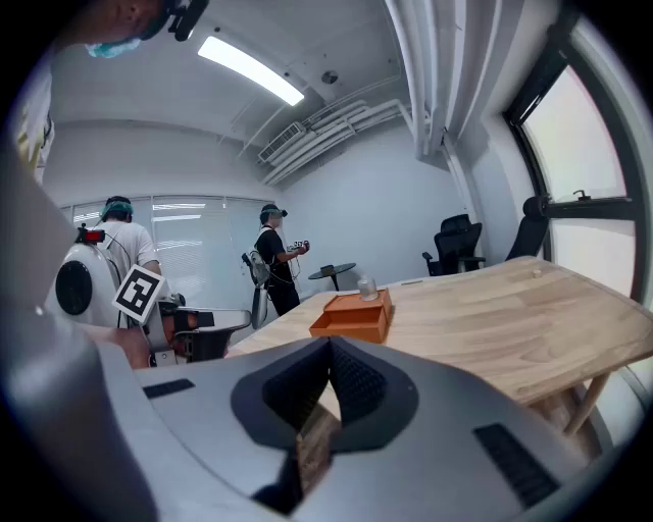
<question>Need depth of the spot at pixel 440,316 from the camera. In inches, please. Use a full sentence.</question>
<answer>The spot at pixel 440,316 sits 16.1 in from the camera.</answer>
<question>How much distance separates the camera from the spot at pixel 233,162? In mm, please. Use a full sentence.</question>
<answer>The estimated depth of the spot at pixel 233,162 from the camera is 2245 mm.</answer>
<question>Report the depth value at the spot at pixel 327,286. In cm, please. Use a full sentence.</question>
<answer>The spot at pixel 327,286 appears at a camera distance of 296.9 cm.</answer>
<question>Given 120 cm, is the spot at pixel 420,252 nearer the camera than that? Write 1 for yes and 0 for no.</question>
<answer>0</answer>
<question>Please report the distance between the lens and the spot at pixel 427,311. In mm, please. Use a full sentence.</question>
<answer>The spot at pixel 427,311 appears at a camera distance of 466 mm.</answer>
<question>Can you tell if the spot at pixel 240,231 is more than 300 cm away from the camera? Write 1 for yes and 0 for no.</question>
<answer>0</answer>
